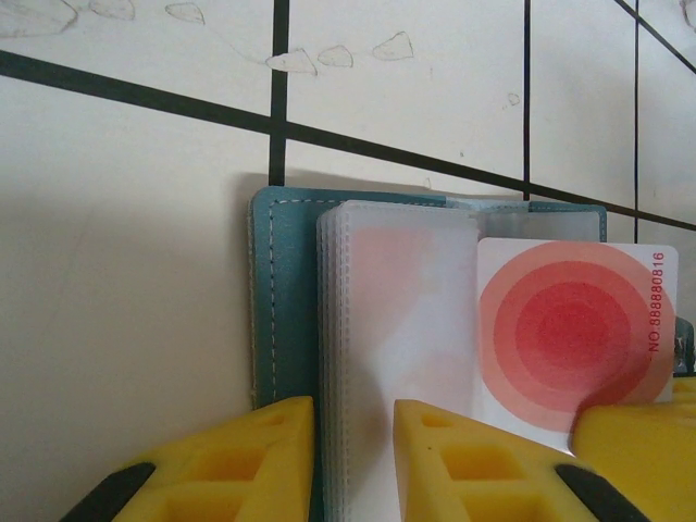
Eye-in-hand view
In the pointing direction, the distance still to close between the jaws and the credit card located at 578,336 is 1 inch.
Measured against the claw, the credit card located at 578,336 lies right.
